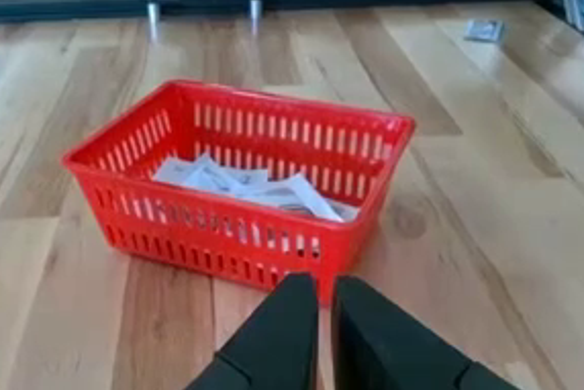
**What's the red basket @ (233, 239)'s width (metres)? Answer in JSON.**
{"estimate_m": 0.154}

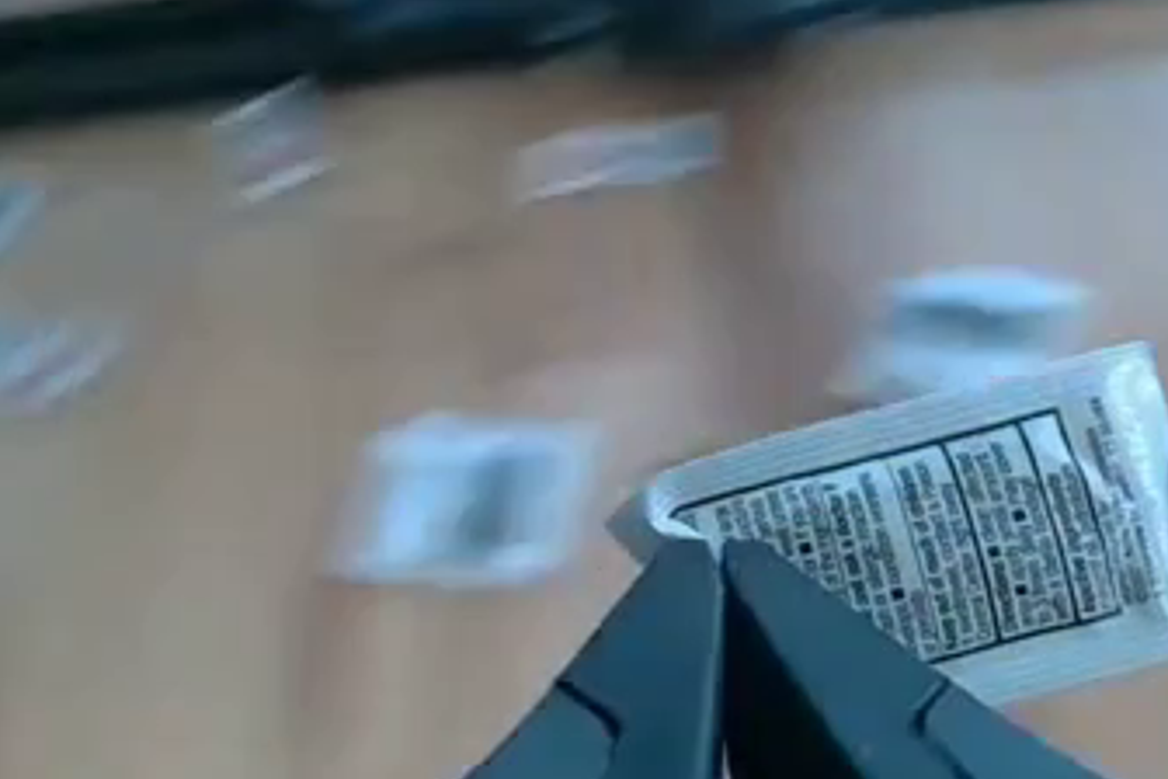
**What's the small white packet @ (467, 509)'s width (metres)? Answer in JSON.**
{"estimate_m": 0.066}

